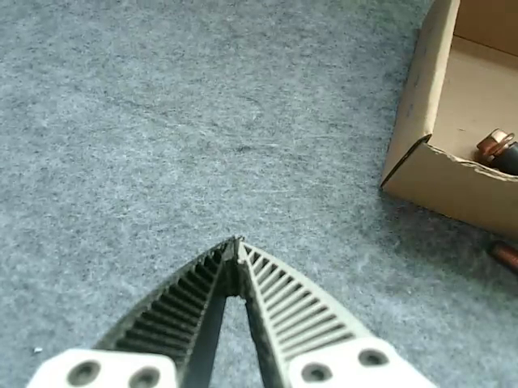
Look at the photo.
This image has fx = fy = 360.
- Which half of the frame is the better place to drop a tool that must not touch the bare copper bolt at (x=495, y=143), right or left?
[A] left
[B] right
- A
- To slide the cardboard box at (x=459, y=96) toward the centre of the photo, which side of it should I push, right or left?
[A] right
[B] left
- A
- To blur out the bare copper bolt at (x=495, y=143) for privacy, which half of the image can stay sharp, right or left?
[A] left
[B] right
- A
